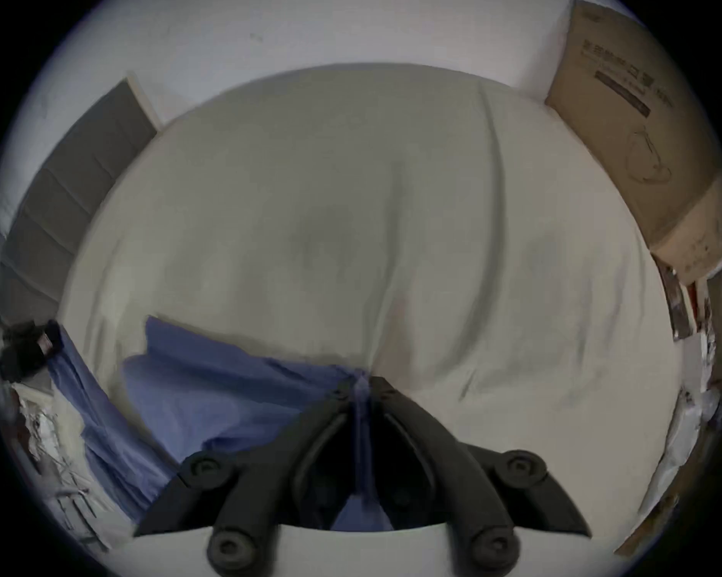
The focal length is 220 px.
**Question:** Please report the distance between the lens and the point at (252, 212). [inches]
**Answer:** 7.1 in

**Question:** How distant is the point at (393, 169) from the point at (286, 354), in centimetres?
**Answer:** 18.2 cm

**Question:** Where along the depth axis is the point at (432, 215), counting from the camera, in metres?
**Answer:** 0.162 m

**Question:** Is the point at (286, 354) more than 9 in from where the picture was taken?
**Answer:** no

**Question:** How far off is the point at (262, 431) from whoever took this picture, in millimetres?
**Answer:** 122 mm

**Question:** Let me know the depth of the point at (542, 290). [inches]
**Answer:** 5.2 in

